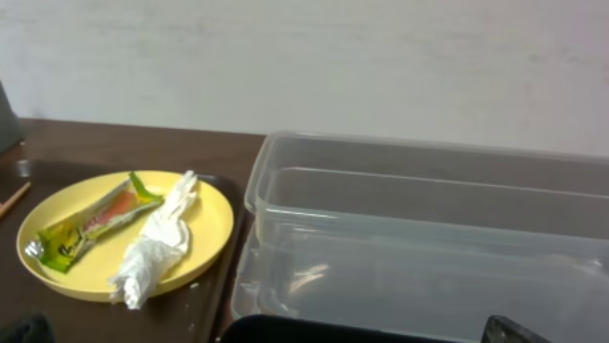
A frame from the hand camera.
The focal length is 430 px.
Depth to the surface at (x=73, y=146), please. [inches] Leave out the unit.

21.1

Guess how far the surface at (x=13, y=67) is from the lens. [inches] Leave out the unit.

22.5

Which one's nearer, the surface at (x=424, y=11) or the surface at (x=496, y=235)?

surface at (x=496, y=235)

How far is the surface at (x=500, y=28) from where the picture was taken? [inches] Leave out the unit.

21.4

